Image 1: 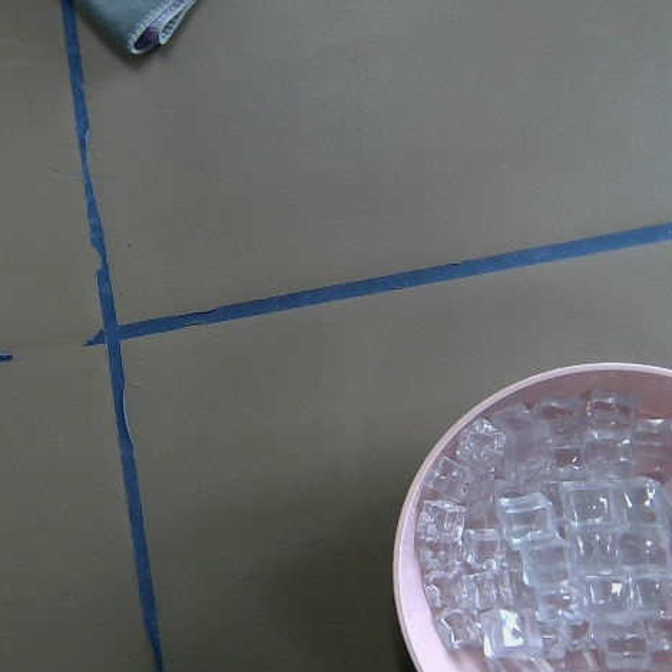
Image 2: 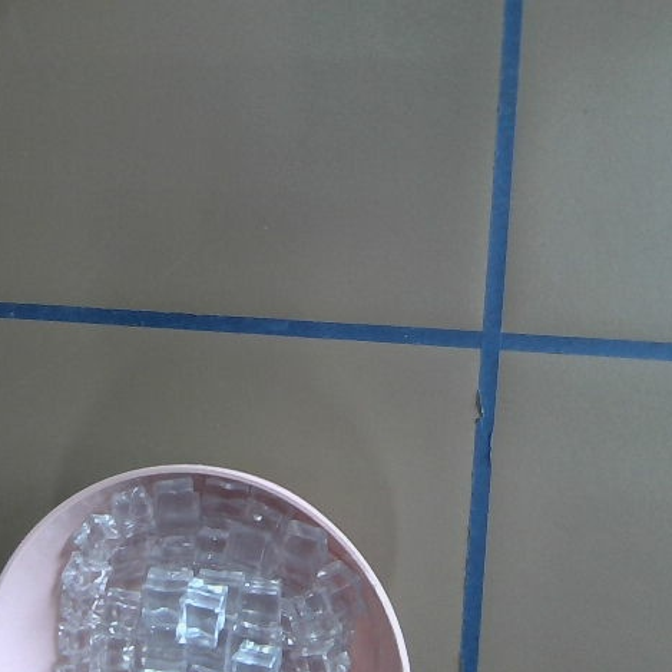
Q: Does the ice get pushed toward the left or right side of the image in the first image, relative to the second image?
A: right
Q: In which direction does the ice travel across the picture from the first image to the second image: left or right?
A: left
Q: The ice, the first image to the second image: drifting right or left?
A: left
